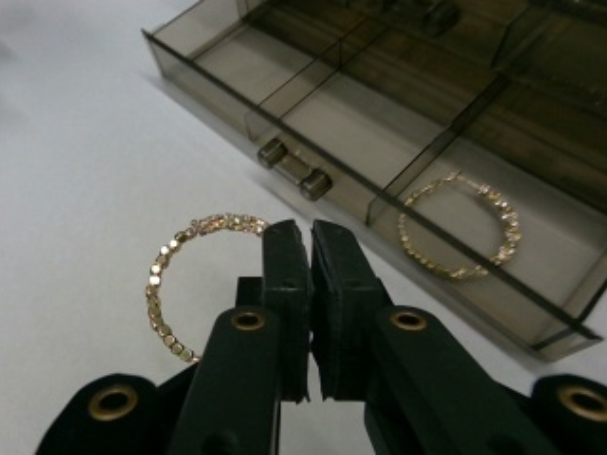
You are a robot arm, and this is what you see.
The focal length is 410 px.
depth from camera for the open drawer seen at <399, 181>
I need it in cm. 17.1 centimeters
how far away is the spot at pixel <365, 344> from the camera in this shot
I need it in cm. 7.4 centimeters
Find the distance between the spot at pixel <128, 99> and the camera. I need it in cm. 22.4 centimeters
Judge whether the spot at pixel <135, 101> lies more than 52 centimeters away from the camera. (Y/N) N
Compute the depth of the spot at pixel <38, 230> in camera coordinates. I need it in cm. 18.1 centimeters
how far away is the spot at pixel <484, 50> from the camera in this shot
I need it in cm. 16.1 centimeters
